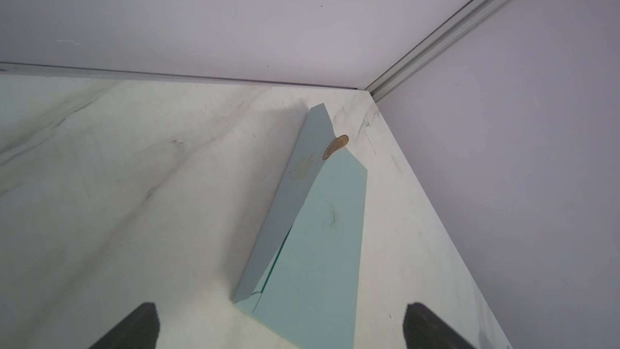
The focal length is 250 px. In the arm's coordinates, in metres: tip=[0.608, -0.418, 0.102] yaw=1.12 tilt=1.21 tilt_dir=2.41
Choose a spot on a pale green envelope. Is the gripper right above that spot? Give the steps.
Pale green envelope: at (296, 291)
Where the gripper would land: (209, 337)
Offset right in the picture ≈ 0.063 m
Offset up in the picture ≈ 0.032 m
Picture right, in the arm's axes = (cos(yaw), sin(yaw)) = (cos(1.12), sin(1.12)) = (0.436, 0.900)
Picture up, in the arm's axes = (-sin(yaw), cos(yaw)) = (-0.900, 0.436)
Move = offset right × picture right + offset up × picture up = 0.063 × (0.436, 0.900) + 0.032 × (-0.900, 0.436) = (-0.001, 0.071) m
New position = tip + move = (0.608, -0.418) + (-0.001, 0.071) = (0.607, -0.347) m
Length of the move = √((-0.001)² + 0.071²) = 0.071 m
Lined up (within 0.02 m)? 0.071 ≥ 0.02, so no
